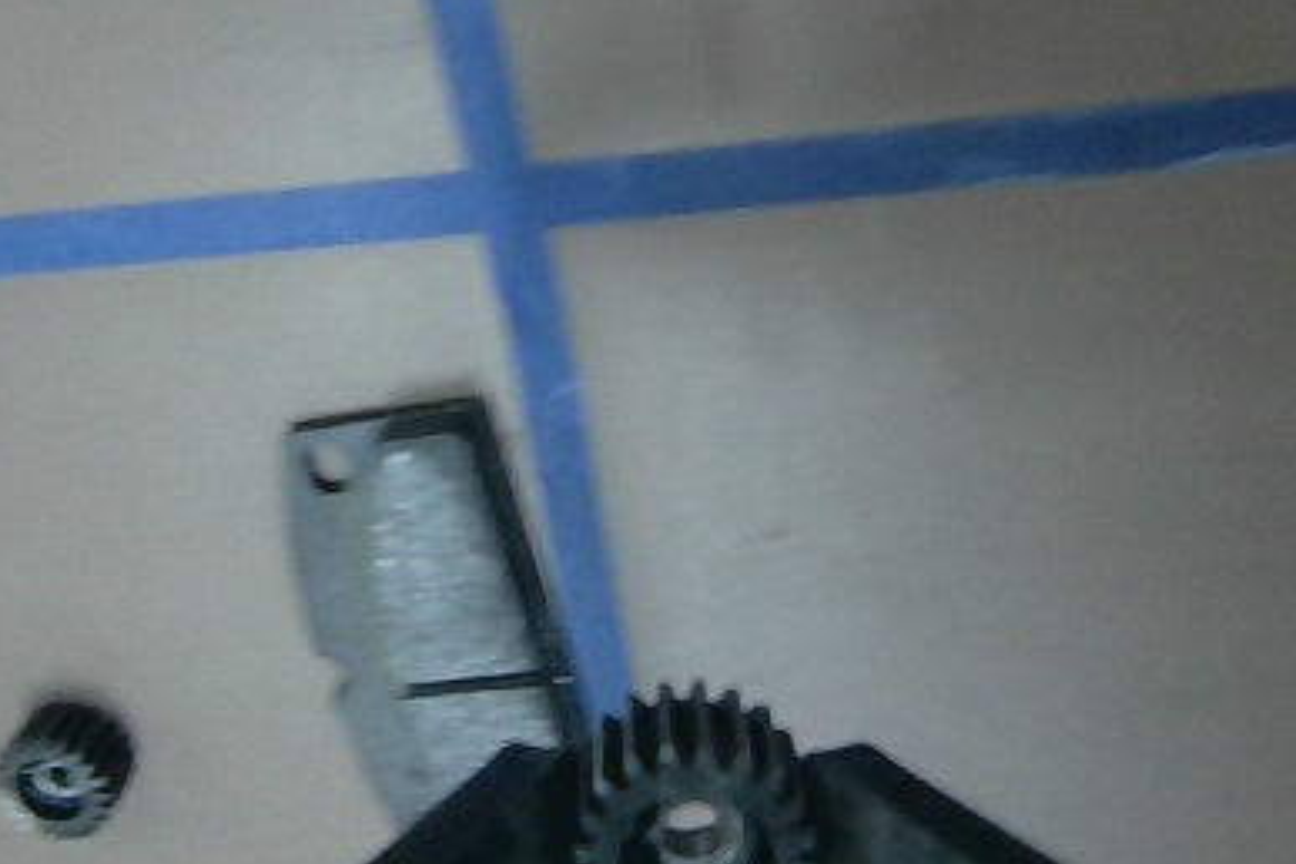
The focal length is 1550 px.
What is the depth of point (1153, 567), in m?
0.234
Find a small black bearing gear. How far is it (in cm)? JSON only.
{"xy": [694, 815], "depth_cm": 13.7}
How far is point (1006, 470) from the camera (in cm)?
23.3
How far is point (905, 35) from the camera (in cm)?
21.5
